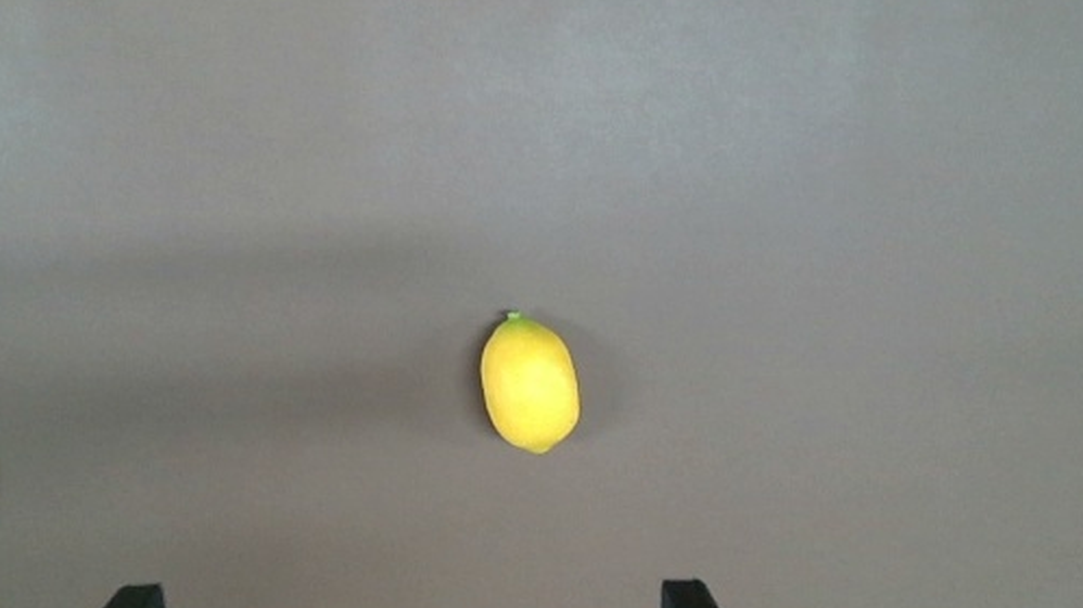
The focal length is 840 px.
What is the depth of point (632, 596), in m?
0.599
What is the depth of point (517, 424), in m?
0.517
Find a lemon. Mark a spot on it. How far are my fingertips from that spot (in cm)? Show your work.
Where the fingertips would meet: at (416, 593), depth ≈ 16.4 cm
Lemon: at (526, 361), depth ≈ 51.3 cm
Ahead = object depth - fingertip depth = 51.3 - 16.4 = 34.9 cm
Right of the fingertips ≈ 4.4 cm
Down from the fingertips ≈ -1.5 cm
Straight-line distance = sqrt(ahead^2 + right^2 + down^2) = sqrt(34.9^2 + 4.4^2 + (-1.5)^2) = 35.2 cm
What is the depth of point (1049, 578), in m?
0.590
